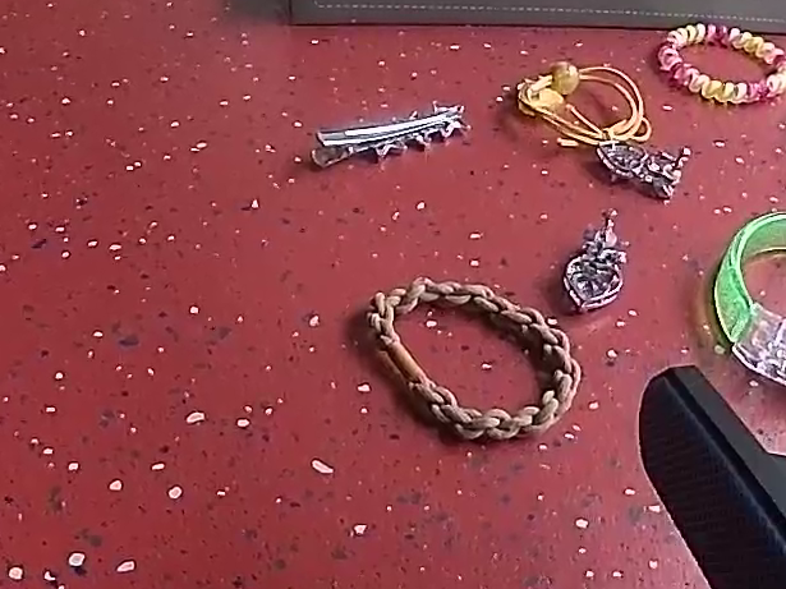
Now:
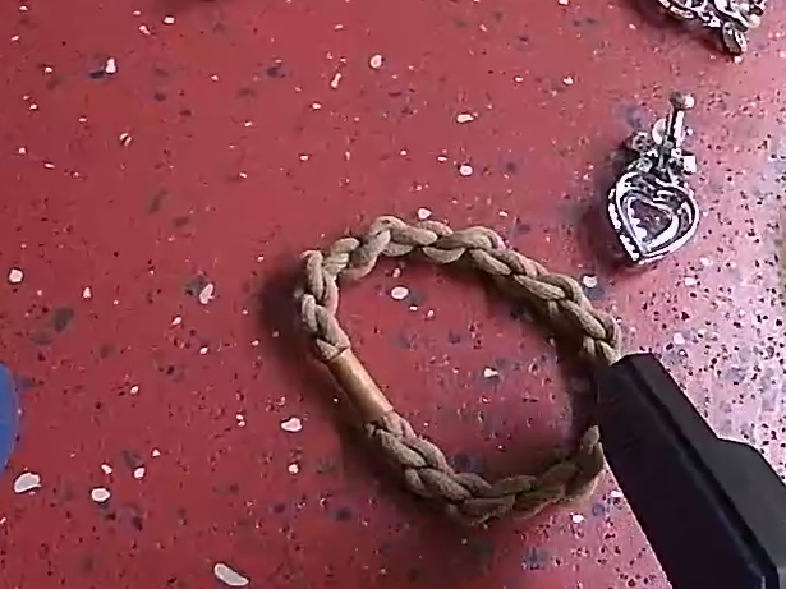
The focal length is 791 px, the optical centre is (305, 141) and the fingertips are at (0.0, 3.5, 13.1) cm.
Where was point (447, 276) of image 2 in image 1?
[460, 314]
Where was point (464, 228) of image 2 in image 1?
[470, 285]
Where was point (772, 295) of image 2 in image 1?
[680, 332]
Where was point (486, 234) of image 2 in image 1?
[484, 289]
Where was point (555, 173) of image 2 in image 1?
[532, 265]
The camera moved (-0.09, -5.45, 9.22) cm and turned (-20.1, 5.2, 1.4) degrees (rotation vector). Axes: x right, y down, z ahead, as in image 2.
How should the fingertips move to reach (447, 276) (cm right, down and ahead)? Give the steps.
Match in image 1: (460, 314)
Lens distortion: small
Corrected for the turn = (460, 314) rotated by (20.1, -5.2, -1.4) degrees = (385, 30)
Disparity in y = 30 - 276 = -246 px
Pixels from centre = 30 - 141 = -111 px
Depth = (focal length * move down - pixels from centre * move ahead) / disparity = (791 * (-5.45) - (-111) * 9.22) / (-246) = (-4310.95 - (-1023.42)) / (-246) = -3287.53 / (-246) = 13.4 cm
Right of the camera = (x - centre x) * depth / focal length = (447 - 305) * 13.4 / 791 = 2.4 cm
Down from the camera = (y - centre y) * depth / focal length = (276 - 141) * 13.4 / 791 = 2.3 cm
Offset = (right, down, depth) - fingertips = (2.4, 2.3, 13.4) - (0.0, 3.5, 13.1) = (2.4, -1.2, 0.3) cm
Between the fingers? maybe
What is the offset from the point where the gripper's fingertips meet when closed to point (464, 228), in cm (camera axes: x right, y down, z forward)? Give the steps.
Match in image 1: (470, 285)
Lens distortion: small
Corrected for the turn = (470, 285) rotated by (20.1, -5.2, -1.4) degrees = (395, 1)
Disparity in y = 1 - 228 = -227 px
Pixels from centre = 1 - 141 = -140 px
Depth = (focal length * move down - pixels from centre * move ahead) / disparity = (791 * (-5.45) - (-140) * 9.22) / (-227) = (-4310.95 - (-1290.8)) / (-227) = -3020.15 / (-227) = 13.3 cm
Right of the camera = (x - centre x) * depth / focal length = (464 - 305) * 13.3 / 791 = 2.7 cm
Down from the camera = (y - centre y) * depth / focal length = (228 - 141) * 13.3 / 791 = 1.5 cm
Offset = (right, down, depth) - fingertips = (2.7, 1.5, 13.3) - (0.0, 3.5, 13.1) = (2.7, -2.0, 0.2) cm
Between the fingers? no
